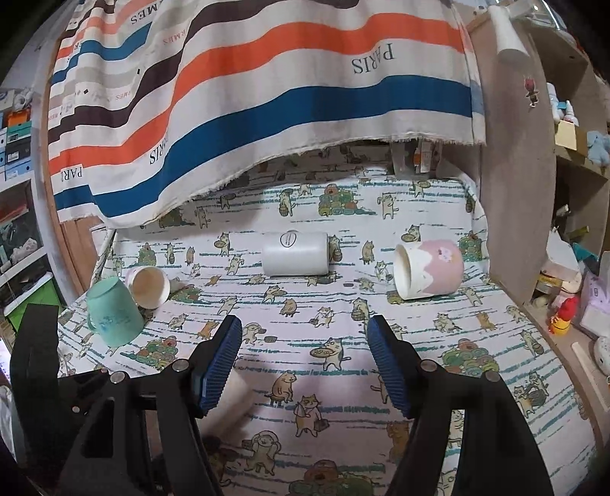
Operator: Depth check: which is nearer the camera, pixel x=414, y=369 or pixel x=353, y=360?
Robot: Pixel x=414, y=369.
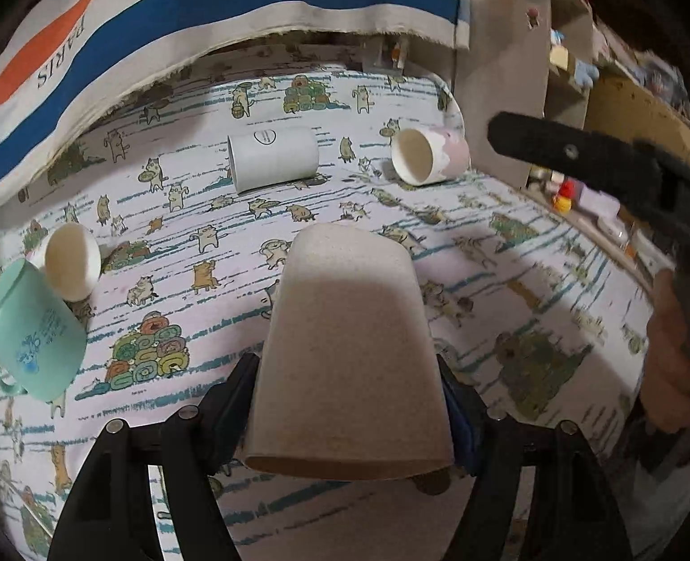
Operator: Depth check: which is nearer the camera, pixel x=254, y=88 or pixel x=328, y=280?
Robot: Pixel x=328, y=280.
